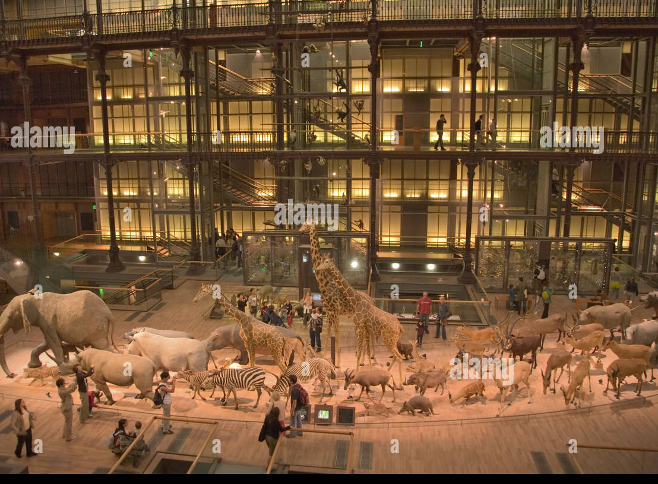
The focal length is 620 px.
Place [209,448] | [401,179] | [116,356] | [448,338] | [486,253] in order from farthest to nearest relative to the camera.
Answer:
[401,179]
[486,253]
[448,338]
[116,356]
[209,448]

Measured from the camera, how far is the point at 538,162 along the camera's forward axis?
86.7 ft

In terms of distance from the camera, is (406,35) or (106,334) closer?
(106,334)

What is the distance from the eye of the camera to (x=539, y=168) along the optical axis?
26.2m

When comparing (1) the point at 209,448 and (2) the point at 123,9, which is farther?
(2) the point at 123,9

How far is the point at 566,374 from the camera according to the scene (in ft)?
51.0

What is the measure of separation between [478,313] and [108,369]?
10977mm

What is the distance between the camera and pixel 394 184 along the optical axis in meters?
27.7

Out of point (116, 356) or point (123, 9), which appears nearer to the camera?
point (116, 356)

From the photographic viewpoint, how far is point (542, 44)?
83.5 feet

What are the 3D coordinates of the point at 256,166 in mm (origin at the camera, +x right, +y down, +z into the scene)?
(-3544, -3667, 29833)

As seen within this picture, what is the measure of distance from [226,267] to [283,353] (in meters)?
11.1

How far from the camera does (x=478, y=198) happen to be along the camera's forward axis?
26475 millimetres

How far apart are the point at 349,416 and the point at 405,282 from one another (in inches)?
396

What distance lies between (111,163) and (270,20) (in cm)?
872

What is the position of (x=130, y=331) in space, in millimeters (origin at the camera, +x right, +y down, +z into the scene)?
(-5269, 2386, 16188)

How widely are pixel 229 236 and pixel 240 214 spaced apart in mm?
2953

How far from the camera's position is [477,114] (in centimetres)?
2596

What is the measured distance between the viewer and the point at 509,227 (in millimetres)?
26552

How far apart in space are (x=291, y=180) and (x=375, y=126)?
189 inches

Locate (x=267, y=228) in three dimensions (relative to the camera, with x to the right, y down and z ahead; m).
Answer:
(-2.93, -0.65, 29.23)

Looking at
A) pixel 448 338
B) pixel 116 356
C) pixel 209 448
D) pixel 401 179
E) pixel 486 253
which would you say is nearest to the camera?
pixel 209 448

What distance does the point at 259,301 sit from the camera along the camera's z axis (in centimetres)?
2021
